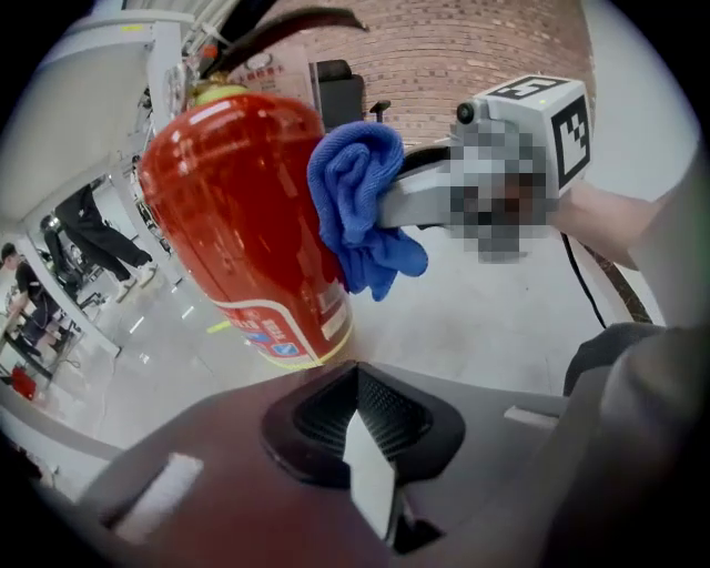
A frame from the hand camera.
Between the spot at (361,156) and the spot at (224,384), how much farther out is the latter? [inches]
8.6 inches.

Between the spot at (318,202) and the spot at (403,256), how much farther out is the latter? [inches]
0.8 inches.

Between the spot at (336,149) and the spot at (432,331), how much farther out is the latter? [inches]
11.4 inches.

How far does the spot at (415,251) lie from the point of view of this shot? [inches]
5.2 inches.

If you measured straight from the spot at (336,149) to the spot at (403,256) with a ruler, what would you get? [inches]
3.8 inches.

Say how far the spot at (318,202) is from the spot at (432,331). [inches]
15.7 inches.

